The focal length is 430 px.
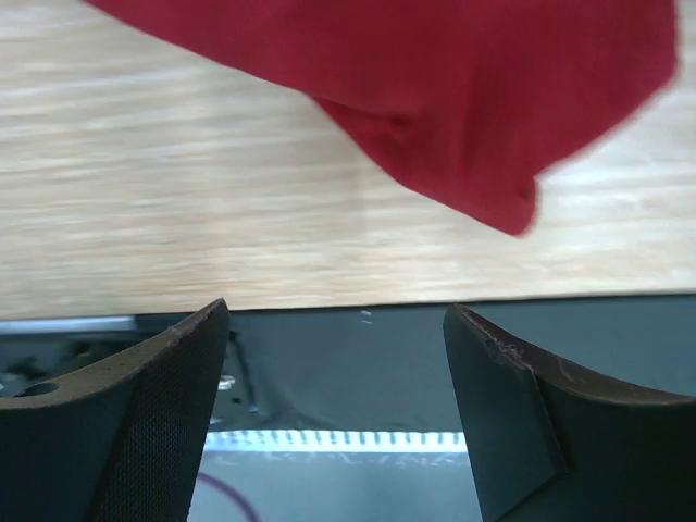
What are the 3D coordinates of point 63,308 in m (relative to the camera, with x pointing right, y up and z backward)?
(-0.190, -0.030, -0.281)

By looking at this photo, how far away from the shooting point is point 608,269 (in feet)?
0.754

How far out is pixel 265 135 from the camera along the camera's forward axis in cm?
21.3

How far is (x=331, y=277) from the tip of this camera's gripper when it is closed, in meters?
0.101

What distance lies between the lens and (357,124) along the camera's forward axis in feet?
0.668

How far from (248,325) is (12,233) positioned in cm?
15.2

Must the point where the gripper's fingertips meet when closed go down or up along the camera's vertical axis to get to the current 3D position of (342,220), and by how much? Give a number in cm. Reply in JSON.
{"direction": "up", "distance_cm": 4.1}

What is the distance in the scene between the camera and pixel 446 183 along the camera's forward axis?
0.690 ft

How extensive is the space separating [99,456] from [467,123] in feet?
0.610

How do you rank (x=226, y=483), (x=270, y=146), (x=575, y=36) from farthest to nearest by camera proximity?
(x=226, y=483) → (x=270, y=146) → (x=575, y=36)

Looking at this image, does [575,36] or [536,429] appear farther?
[575,36]

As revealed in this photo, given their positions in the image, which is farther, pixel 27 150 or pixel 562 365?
pixel 27 150

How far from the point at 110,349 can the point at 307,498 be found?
20.2 centimetres

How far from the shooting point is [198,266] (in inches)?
10.02

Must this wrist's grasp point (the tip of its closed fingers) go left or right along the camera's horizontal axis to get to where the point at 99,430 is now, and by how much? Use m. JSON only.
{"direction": "left", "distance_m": 0.038}

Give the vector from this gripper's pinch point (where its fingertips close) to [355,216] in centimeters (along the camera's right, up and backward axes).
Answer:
(0.7, 4.3, -8.0)

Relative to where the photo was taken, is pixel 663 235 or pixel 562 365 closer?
pixel 562 365

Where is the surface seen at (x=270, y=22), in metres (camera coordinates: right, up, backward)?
(-0.034, 0.105, -0.185)

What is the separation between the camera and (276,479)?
1.136ft

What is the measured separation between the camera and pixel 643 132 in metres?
0.194

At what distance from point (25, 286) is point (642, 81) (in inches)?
14.18

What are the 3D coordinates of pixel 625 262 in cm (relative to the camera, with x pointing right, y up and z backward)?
(14.8, 0.0, -22.7)

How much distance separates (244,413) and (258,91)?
0.214 metres

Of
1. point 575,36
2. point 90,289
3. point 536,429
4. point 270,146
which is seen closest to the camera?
point 536,429

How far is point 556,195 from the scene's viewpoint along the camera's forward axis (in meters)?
0.213

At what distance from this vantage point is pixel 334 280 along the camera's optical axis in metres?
0.250
